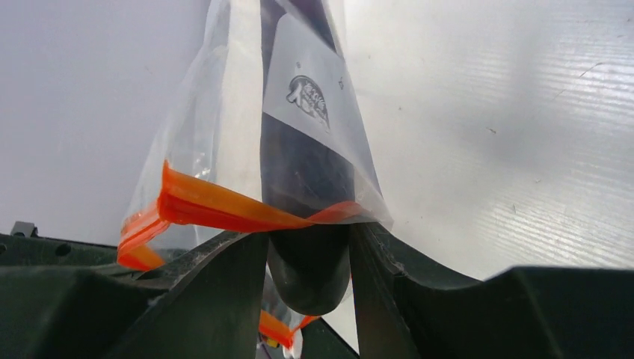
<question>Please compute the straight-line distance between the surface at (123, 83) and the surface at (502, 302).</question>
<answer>My estimate is 653 mm.</answer>
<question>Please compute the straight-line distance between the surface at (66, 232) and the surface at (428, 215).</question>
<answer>My estimate is 620 mm.</answer>
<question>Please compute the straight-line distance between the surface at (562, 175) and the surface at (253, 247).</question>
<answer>My estimate is 231 mm.</answer>
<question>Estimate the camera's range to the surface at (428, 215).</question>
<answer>About 308 mm from the camera.</answer>
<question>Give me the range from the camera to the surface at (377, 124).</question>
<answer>That's 344 mm.</answer>
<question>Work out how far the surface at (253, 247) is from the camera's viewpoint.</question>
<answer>Estimated at 95 mm.</answer>
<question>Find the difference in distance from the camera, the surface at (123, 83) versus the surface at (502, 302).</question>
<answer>Close to 521 mm.</answer>
